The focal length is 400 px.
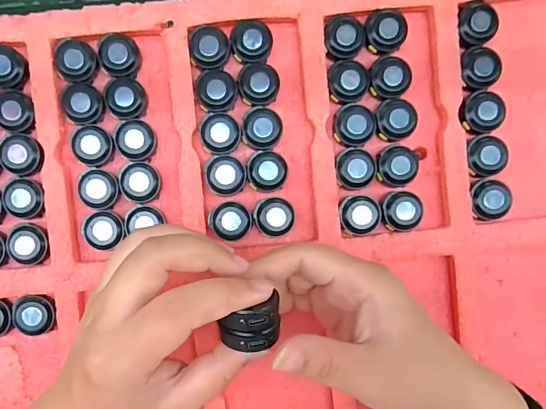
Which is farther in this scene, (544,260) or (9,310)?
(544,260)

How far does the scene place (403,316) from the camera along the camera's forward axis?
0.20 meters

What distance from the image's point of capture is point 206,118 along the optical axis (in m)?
0.29

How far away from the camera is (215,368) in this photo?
179 millimetres

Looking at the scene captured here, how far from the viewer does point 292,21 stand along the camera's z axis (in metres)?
0.31

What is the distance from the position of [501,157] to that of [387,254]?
0.11 meters

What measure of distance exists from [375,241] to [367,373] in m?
0.13

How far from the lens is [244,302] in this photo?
0.16 metres

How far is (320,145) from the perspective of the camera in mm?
302

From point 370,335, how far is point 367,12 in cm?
23.6

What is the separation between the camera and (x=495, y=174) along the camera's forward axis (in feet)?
1.05

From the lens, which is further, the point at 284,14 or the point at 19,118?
the point at 284,14

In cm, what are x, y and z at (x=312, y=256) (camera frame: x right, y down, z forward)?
(1.9, 2.7, 20.6)

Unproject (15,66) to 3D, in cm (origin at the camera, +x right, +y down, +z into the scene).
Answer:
(-18.4, -9.8, 27.6)

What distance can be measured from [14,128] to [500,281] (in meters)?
0.38

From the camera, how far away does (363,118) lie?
1.003 feet

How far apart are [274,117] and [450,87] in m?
0.13

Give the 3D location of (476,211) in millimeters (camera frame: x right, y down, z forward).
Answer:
(146, 7, 312)

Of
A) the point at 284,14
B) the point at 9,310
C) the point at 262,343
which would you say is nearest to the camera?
the point at 262,343

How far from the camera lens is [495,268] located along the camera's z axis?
1.044ft

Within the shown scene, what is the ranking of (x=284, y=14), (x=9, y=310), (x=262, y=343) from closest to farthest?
(x=262, y=343) → (x=9, y=310) → (x=284, y=14)

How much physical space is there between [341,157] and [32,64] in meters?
0.23

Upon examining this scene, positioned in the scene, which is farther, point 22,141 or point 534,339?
point 534,339
